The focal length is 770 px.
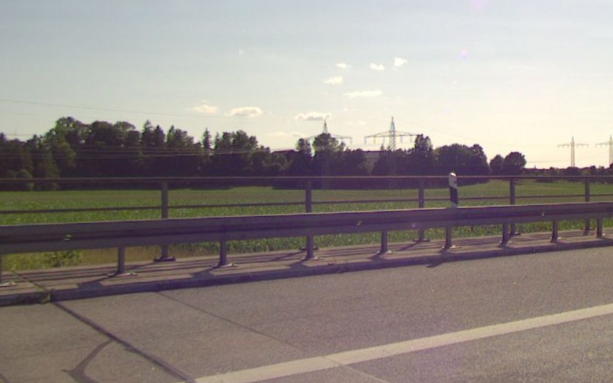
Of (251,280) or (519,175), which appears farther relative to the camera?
(519,175)

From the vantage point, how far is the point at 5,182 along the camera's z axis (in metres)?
10.1

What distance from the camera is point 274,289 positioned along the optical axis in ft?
30.0

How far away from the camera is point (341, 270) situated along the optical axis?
1042 cm

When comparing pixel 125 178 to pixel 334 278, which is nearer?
pixel 334 278

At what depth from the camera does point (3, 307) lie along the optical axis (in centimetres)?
816

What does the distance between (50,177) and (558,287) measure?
6414 mm

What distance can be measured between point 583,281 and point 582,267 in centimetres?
126

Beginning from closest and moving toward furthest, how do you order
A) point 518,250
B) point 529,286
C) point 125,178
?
1. point 529,286
2. point 125,178
3. point 518,250

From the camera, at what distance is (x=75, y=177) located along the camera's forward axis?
1052 centimetres

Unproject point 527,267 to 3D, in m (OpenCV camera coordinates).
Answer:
(3.12, 1.04, 10.64)

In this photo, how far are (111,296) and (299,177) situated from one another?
417 cm

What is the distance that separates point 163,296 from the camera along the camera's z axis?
875 cm

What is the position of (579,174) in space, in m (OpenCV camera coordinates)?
(5.71, -0.33, 15.60)

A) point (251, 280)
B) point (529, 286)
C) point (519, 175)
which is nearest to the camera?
point (529, 286)

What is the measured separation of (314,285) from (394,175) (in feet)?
13.9

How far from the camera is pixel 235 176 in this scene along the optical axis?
38.1 feet

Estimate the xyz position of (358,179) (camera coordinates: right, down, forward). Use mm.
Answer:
(862, -200, 12564)

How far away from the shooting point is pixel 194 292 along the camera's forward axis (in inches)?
350

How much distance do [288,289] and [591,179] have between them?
932cm

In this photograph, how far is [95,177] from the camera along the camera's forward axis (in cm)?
1062

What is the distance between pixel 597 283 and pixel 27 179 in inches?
282

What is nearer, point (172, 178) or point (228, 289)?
point (228, 289)
